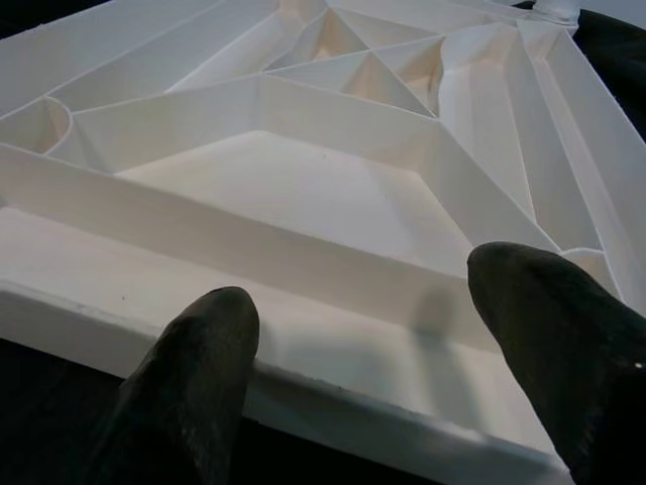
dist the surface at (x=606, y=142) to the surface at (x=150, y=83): 23 centimeters.
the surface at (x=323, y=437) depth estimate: 11 centimeters.
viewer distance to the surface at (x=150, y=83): 20 centimeters.
